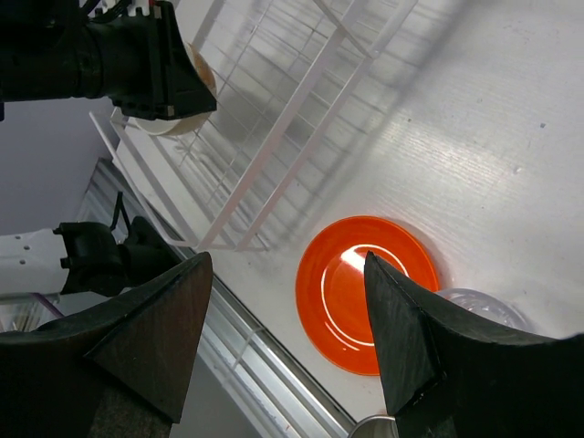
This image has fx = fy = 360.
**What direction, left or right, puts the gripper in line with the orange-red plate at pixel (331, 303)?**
Hmm, right.

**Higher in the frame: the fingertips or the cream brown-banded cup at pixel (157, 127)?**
In the frame, the cream brown-banded cup at pixel (157, 127) appears higher than the fingertips.

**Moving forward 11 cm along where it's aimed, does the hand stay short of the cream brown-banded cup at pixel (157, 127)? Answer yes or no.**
Yes

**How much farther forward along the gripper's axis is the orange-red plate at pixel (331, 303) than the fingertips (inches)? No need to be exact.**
I'd say 4 in.

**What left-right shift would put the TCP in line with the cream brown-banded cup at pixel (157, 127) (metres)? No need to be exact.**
My estimate is 0.16 m left.

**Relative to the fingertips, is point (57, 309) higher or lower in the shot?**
Point (57, 309) is lower in the shot.

